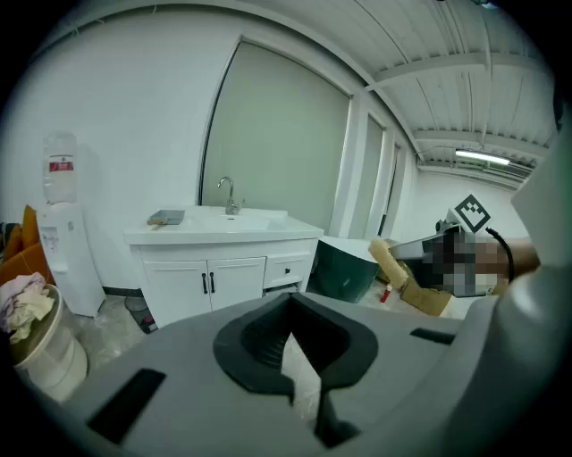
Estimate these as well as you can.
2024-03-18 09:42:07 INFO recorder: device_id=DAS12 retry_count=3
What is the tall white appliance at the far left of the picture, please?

A water dispenser.

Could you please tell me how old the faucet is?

The photo can't show its age.

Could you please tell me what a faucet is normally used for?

It is normally used to turn a flow of water on and off.

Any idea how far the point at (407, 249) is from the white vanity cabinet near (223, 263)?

26.7 inches.

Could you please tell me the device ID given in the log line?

The device ID is DAS12.

